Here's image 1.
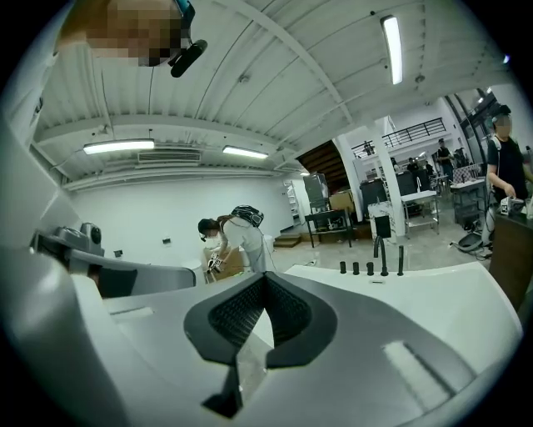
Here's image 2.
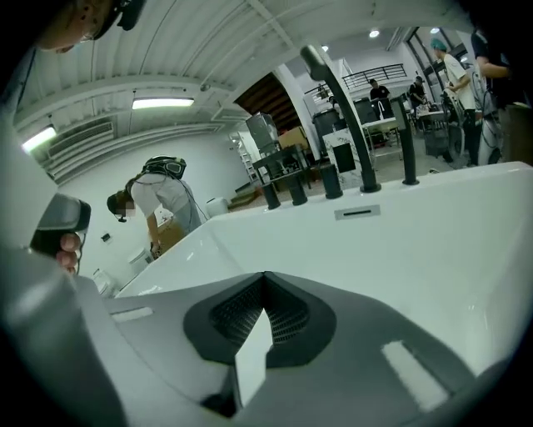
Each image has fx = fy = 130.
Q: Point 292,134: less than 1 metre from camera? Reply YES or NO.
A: NO
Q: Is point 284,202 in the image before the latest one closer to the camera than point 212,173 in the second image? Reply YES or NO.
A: NO
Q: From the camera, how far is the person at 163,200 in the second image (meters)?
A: 0.98 metres
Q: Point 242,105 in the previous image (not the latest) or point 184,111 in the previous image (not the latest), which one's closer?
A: Point 184,111 in the previous image (not the latest)
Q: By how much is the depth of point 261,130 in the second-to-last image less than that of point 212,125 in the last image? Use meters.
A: 0.73 metres
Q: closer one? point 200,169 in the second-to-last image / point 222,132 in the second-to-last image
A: Point 222,132 in the second-to-last image
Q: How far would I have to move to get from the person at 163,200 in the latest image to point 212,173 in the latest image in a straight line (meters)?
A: 2.84 metres
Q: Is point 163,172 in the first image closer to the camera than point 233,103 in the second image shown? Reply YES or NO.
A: YES
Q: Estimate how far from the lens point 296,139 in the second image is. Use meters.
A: 2.35 metres
